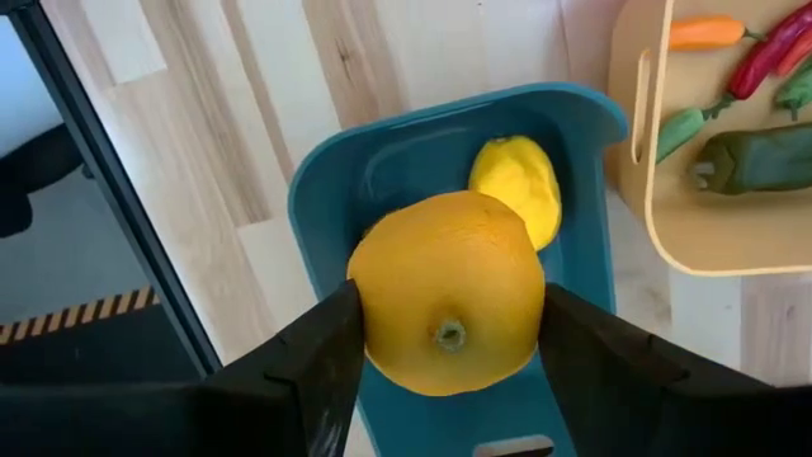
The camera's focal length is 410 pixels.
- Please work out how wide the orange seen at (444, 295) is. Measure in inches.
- 1.7in wide.
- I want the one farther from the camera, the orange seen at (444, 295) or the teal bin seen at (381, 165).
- the teal bin
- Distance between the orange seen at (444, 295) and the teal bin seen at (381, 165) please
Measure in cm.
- Around 16.6cm, point to point.
